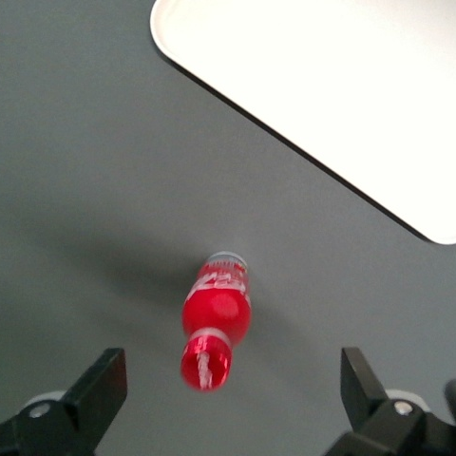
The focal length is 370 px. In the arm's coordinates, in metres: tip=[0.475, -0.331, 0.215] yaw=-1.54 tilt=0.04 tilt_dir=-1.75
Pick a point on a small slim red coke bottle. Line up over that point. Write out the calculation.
Small slim red coke bottle: at (217, 303)
Spot straight below the gripper: (233, 283)
Gap right in the image ≈ -0.010 m
Gap up in the image ≈ -0.007 m
Image right, in the arm's axes = (cos(yaw), sin(yaw)) = (cos(-1.54), sin(-1.54)) = (0.031, -1.000)
Image up, in the arm's axes = (-sin(yaw), cos(yaw)) = (1.000, 0.031)
Move = gap right × image right + gap up × image up = -0.010 × (0.031, -1.000) + (-0.007) × (1.000, 0.031) = (-0.007, 0.010) m
New position = tip + move = (0.475, -0.331) + (-0.007, 0.010) = (0.468, -0.321) m
Distance to move = √((-0.007)² + 0.010²) = 0.012 m
Lined up already (within 0.02 m)? 0.012 < 0.02, so yes
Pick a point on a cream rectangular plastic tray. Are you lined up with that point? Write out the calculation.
Cream rectangular plastic tray: at (420, 99)
Spot straight below the gripper: (233, 283)
Gap right in the image ≈ 0.178 m
Gap up in the image ≈ 0.145 m
Image right, in the arm's axes = (cos(yaw), sin(yaw)) = (cos(-1.54), sin(-1.54)) = (0.031, -1.000)
Image up, in the arm's axes = (-sin(yaw), cos(yaw)) = (1.000, 0.031)
Move = gap right × image right + gap up × image up = 0.178 × (0.031, -1.000) + 0.145 × (1.000, 0.031) = (0.151, -0.174) m
New position = tip + move = (0.475, -0.331) + (0.151, -0.174) = (0.626, -0.505) m
Distance to move = √(0.151² + (-0.174)²) = 0.230 m
Lined up (within 0.02 m)? 0.230 ≥ 0.02, so no
